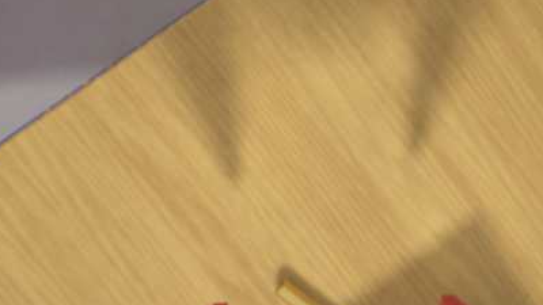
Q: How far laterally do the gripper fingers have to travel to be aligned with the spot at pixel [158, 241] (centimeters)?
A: 7.0 cm to the left.
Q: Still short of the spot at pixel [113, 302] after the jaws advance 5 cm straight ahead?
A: No.
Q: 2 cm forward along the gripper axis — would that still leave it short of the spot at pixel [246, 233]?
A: Yes.
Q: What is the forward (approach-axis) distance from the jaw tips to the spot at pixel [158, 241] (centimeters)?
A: 3.5 cm.
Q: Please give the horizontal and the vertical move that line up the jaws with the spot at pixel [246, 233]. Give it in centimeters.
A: 3.4 cm to the left / 0.3 cm up.
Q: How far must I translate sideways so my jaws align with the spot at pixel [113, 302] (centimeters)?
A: 8.7 cm to the left.
